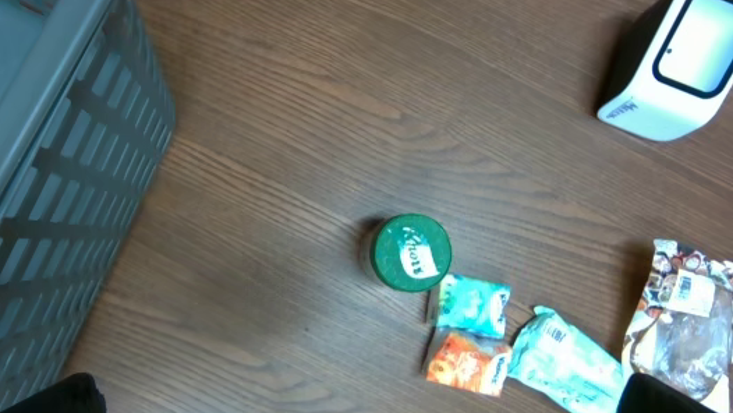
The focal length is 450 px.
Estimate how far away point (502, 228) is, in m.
0.47
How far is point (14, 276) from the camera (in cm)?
23.3
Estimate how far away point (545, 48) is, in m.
0.48
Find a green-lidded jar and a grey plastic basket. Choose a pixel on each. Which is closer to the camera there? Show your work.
Green-lidded jar: pixel (407, 249), depth ≈ 37.0 cm
Grey plastic basket: pixel (29, 103), depth ≈ 16.4 cm
Comparison: 16.4 < 37.0
Answer: grey plastic basket
